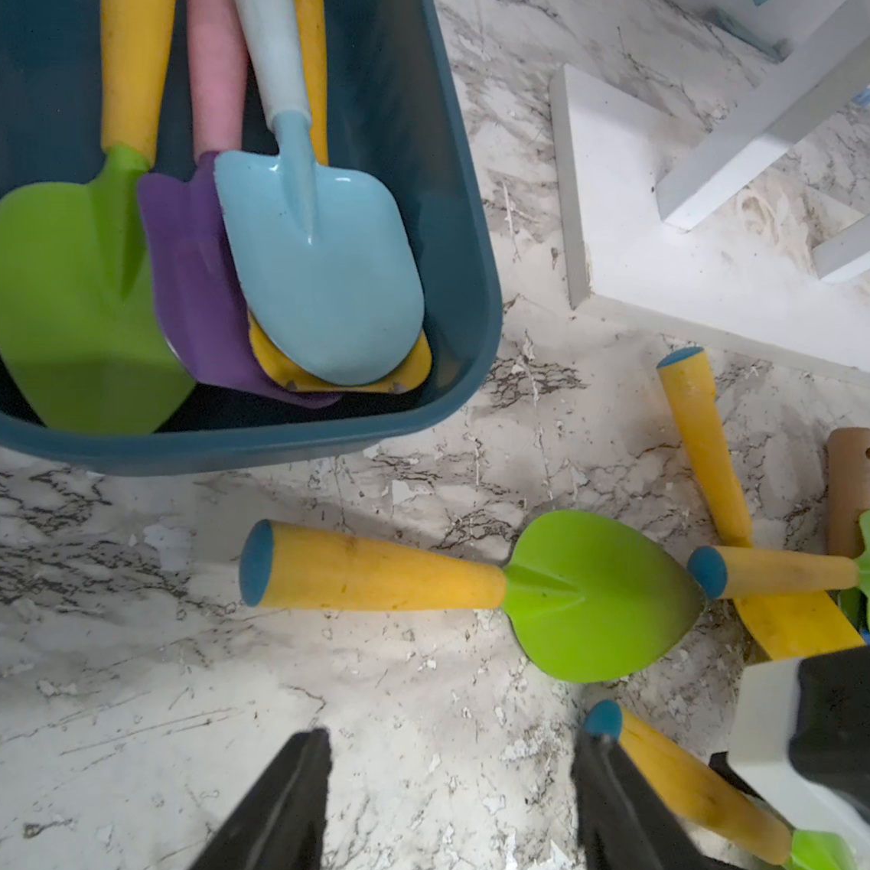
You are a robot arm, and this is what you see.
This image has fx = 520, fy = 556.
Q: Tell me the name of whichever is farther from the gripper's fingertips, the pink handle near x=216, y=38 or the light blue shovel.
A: The pink handle.
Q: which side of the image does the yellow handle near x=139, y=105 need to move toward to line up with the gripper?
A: Right.
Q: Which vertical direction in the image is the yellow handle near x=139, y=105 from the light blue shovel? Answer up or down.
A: Up.
